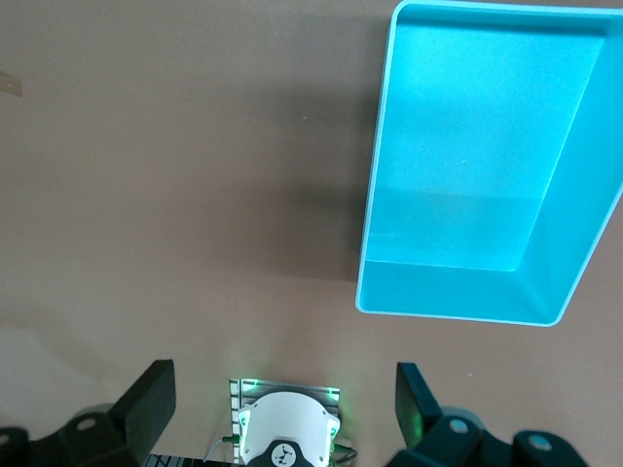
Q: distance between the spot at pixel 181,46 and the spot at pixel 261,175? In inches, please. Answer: 6.6 inches
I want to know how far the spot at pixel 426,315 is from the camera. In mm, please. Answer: 443 millimeters
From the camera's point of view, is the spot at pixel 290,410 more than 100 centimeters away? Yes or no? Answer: no
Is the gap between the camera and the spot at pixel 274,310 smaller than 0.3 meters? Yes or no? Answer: no
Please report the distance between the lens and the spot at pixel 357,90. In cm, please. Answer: 42.4 centimeters
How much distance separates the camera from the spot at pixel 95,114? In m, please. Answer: 0.455 meters
